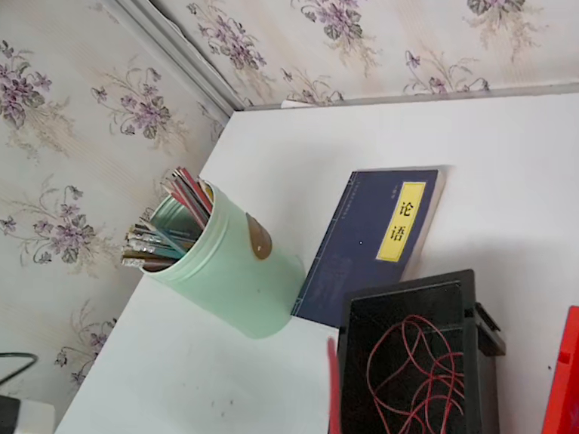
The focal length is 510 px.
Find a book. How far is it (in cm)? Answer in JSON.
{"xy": [374, 235], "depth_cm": 56.3}
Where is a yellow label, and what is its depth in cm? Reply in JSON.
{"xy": [409, 197], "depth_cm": 56.2}
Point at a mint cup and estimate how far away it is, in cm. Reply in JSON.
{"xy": [238, 276], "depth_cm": 51.7}
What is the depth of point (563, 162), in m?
0.497
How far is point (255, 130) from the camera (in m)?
0.827
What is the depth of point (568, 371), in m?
0.323
